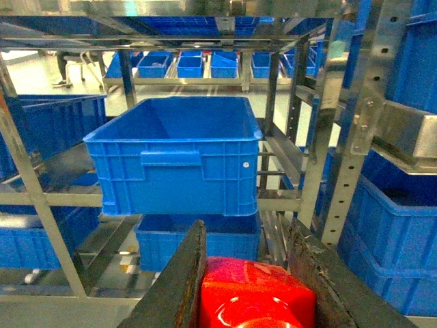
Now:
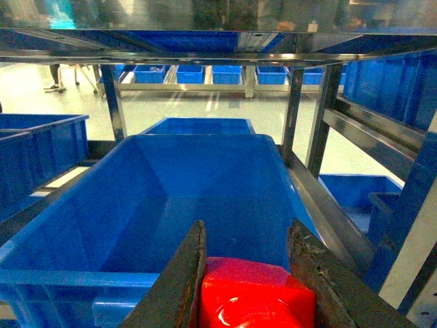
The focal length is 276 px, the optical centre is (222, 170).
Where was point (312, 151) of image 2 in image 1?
[288, 123]
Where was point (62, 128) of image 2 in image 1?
[88, 103]
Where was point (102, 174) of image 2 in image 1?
[130, 114]
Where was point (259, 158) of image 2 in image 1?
[238, 113]
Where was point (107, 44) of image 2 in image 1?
[135, 27]
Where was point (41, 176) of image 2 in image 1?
[75, 138]
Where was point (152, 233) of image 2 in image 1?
hidden
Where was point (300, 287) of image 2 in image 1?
on the gripper
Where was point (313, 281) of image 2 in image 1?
on the gripper
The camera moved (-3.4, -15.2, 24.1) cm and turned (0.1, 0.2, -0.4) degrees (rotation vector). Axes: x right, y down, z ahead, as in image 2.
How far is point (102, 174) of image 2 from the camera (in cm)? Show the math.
Same point in image 1: (130, 114)
Lens distortion: small
Without the rotation = (130, 114) rotated by (-0.1, -0.2, 0.4) degrees = (129, 114)
Shift in y = 114 - 174 = -60 px
Pixels from centre = 114 - 170 = -56 px
Depth = (focal length × move down - pixels from centre × move ahead) / shift = (276 × (-15.2) - (-56) × 24.1) / (-60) = (-4195.2 - (-1349.6)) / (-60) = -2845.6 / (-60) = 47.4 cm
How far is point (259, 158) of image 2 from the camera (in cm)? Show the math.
Same point in image 1: (238, 113)
Lens distortion: small
Without the rotation = (238, 113) rotated by (-0.1, -0.2, 0.4) degrees = (237, 114)
Shift in y = 114 - 158 = -44 px
Pixels from centre = 114 - 170 = -56 px
Depth = (focal length × move down - pixels from centre × move ahead) / shift = (276 × (-15.2) - (-56) × 24.1) / (-44) = (-4195.2 - (-1349.6)) / (-44) = -2845.6 / (-44) = 64.7 cm
